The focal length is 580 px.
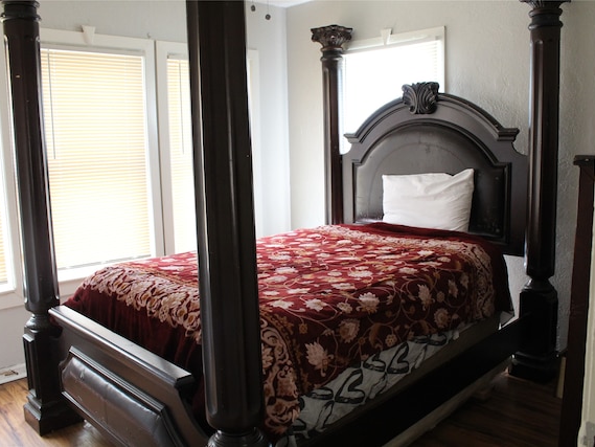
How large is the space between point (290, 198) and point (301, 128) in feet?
2.09

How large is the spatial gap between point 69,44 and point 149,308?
228cm

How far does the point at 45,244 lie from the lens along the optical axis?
2.86m

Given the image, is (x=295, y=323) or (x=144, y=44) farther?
(x=144, y=44)

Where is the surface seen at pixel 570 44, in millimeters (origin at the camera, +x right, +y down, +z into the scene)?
(1542, -1010, 3320)

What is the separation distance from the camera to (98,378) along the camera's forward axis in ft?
8.08

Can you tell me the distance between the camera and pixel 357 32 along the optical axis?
446 cm

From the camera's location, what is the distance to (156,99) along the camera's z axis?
14.0 ft

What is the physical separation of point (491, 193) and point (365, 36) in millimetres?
1630

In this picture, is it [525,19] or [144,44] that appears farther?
[144,44]

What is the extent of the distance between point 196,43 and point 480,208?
2557mm

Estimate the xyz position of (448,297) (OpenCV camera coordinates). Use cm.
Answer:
(72, 36, 282)

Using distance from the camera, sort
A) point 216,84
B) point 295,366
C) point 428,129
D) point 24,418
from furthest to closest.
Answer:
point 428,129, point 24,418, point 295,366, point 216,84

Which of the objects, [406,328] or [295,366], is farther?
[406,328]

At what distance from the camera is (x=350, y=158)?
171 inches

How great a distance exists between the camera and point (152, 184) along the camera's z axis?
14.2 ft

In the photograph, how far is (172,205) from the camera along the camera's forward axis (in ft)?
14.6

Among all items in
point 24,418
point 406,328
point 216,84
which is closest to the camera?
point 216,84

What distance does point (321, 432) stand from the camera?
2185 millimetres

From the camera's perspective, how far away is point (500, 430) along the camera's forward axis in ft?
9.36

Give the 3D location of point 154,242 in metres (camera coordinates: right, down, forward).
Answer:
(-1.08, 0.14, 4.39)

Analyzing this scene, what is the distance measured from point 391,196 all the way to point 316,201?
1.16 metres

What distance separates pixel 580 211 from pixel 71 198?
3249 mm
